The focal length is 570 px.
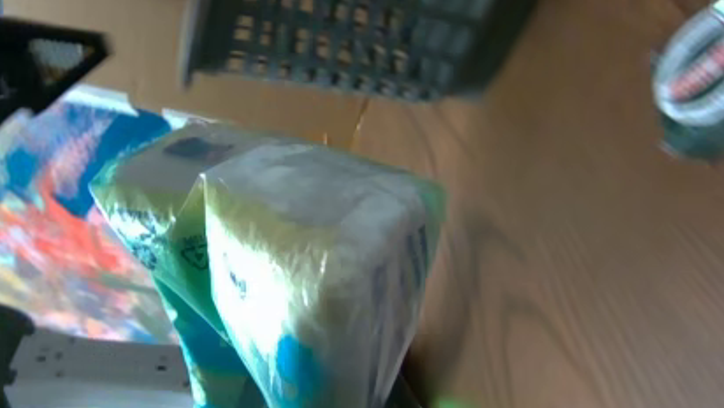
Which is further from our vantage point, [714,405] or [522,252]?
[522,252]

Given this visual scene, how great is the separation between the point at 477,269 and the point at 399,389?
0.427 metres

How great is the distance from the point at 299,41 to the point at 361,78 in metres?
0.068

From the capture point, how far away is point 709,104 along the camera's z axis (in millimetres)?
276

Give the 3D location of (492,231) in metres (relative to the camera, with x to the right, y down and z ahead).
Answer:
(0.108, 0.023, 0.490)

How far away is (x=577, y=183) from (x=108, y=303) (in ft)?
3.625

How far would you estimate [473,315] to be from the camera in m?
0.487

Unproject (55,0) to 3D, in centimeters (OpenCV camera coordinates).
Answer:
(-47.4, -31.4, 83.3)

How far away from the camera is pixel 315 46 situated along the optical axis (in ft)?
1.591

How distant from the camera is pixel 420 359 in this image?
1.851 ft

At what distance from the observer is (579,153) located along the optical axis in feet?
1.318

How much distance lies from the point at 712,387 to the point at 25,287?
1.266m

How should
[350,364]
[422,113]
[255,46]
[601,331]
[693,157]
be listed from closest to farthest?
[350,364], [693,157], [601,331], [255,46], [422,113]

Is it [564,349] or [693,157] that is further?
[564,349]

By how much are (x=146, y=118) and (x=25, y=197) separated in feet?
1.016

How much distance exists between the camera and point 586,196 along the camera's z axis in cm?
38.4

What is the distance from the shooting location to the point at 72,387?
1.549ft

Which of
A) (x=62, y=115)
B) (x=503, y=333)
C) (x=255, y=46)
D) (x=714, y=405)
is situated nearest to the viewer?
(x=714, y=405)

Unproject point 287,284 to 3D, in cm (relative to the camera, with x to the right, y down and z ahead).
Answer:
(-0.8, 0.8, 5.7)

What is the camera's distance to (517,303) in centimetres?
43.0

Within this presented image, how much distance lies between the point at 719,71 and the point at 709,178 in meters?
0.055

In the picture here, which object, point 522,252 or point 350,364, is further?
point 522,252

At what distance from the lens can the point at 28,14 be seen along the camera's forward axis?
83.7 cm
